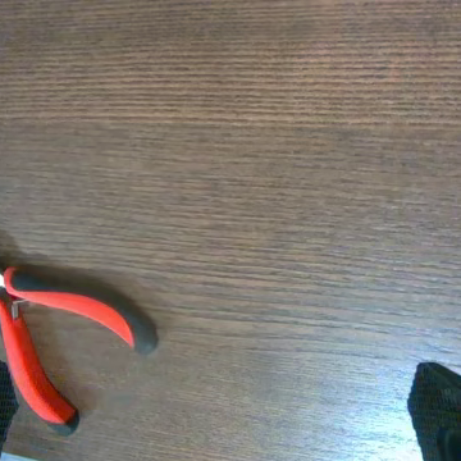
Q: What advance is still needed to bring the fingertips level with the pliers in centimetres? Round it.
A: 10 cm from the fingertips.
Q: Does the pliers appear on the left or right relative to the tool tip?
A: Left for the pliers.
